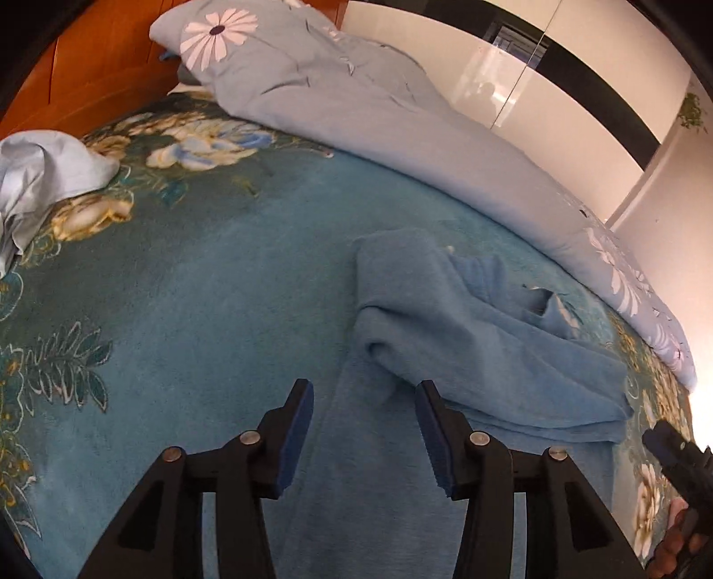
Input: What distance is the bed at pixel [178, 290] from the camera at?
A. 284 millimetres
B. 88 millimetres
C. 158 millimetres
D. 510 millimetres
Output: C
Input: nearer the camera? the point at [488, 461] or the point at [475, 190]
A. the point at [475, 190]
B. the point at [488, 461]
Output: B
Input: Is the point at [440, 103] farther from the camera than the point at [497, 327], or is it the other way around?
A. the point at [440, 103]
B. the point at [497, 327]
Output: A
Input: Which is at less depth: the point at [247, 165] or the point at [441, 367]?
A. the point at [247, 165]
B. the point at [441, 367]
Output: B
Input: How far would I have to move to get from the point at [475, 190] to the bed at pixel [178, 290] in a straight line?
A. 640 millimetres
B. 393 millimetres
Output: B
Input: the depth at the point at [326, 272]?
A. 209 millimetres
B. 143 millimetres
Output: A
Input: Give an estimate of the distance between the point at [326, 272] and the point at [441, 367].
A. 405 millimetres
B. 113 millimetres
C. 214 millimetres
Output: B
